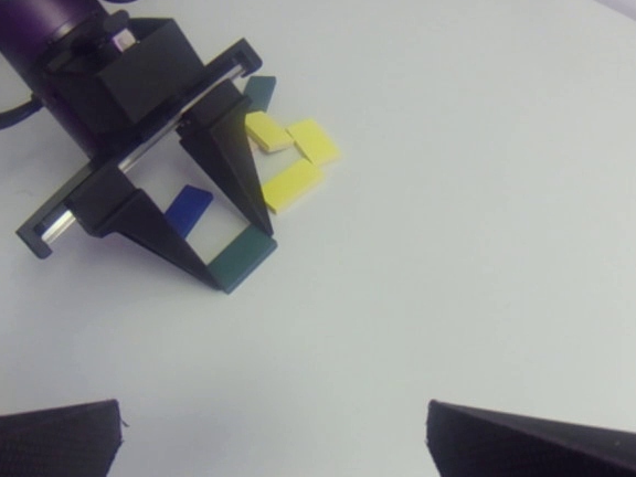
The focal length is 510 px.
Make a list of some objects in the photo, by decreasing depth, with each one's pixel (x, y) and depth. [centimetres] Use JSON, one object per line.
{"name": "blue block", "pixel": [261, 89], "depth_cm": 36.9}
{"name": "yellow block", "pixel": [261, 127], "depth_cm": 34.3}
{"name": "yellow block", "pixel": [314, 142], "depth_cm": 33.1}
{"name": "yellow block", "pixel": [299, 178], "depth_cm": 31.7}
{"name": "blue block", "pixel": [187, 209], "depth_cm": 31.5}

